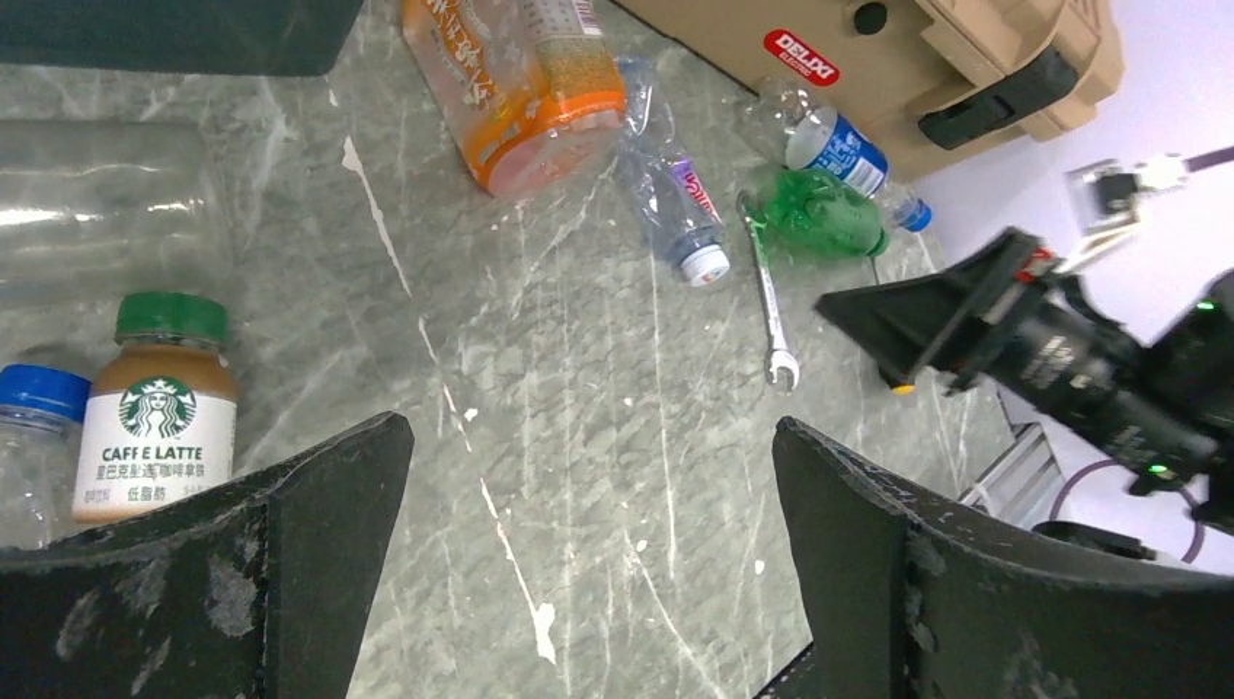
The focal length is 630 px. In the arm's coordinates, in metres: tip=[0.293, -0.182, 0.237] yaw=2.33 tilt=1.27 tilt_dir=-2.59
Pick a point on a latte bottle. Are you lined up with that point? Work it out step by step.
Latte bottle: pixel (157, 415)
Going straight down, the gripper lands at: (372, 500)
Offset right in the picture ~ -0.096 m
Offset up in the picture ~ 0.022 m
Picture right, in the arm's axes = (cos(yaw), sin(yaw)) = (cos(2.33), sin(2.33)) = (-0.688, 0.725)
Picture up, in the arm's axes = (-sin(yaw), cos(yaw)) = (-0.725, -0.688)
Move = offset right * picture right + offset up * picture up = -0.096 * (-0.688, 0.725) + 0.022 * (-0.725, -0.688) = (0.050, -0.085) m
New position = tip + move = (0.293, -0.182) + (0.050, -0.085) = (0.343, -0.267) m
Distance to move = sqrt(0.050**2 + (-0.085)**2) = 0.099 m
Lined up (within 0.02 m)? 0.099 >= 0.02, so no
